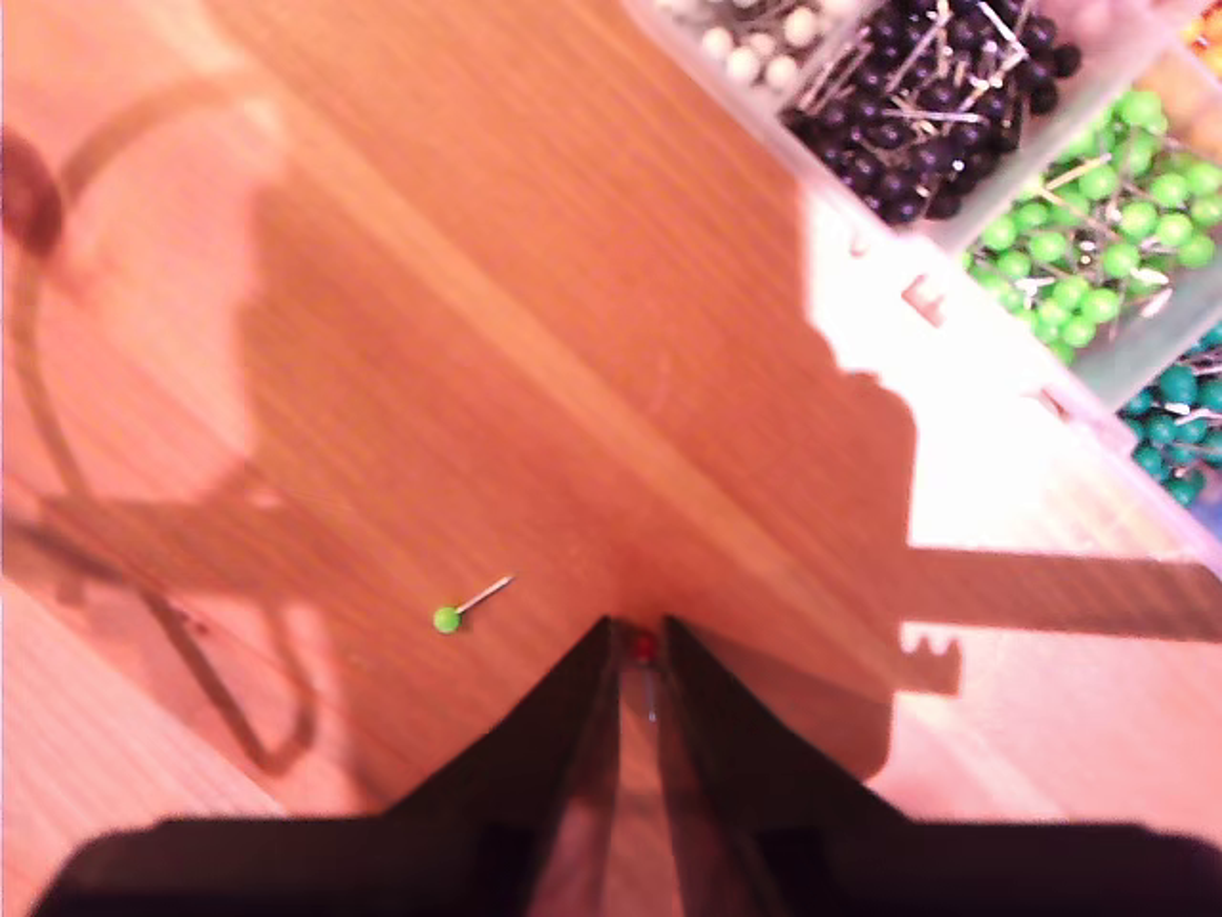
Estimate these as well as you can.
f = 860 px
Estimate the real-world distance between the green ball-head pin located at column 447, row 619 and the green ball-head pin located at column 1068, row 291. 0.096 meters
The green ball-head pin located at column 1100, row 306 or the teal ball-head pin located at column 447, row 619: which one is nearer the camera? The green ball-head pin
